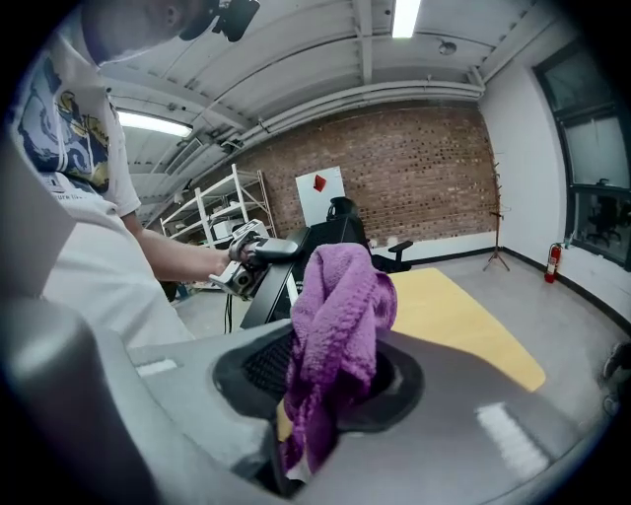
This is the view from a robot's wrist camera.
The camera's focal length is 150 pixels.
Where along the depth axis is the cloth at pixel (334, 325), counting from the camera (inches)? Roughly 2.7 in from the viewpoint.
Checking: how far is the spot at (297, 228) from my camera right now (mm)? 2397 mm.
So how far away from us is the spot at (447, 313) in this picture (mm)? Somewhere near 336 mm.
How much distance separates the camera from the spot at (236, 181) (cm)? Close to 172.0 cm.
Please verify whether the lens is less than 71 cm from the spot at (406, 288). yes
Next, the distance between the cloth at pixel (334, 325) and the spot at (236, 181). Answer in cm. 221.1 cm
